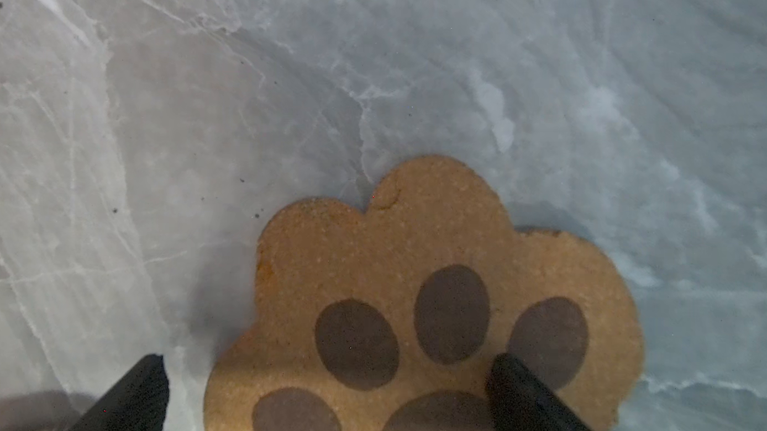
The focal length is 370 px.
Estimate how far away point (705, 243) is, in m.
0.104
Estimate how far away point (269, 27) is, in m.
0.113
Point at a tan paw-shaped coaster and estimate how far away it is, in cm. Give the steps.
Position in the image: (347, 412)
Edge pixels: (249, 329), (640, 329)
Size in the image = 640 − 249 = 391 px
Real size ≈ 10.5 cm
Distance from the camera = focal length × real size ÷ size in the image = 370 × 10.5 ÷ 391 = 9.9 cm
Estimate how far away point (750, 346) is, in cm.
10.1
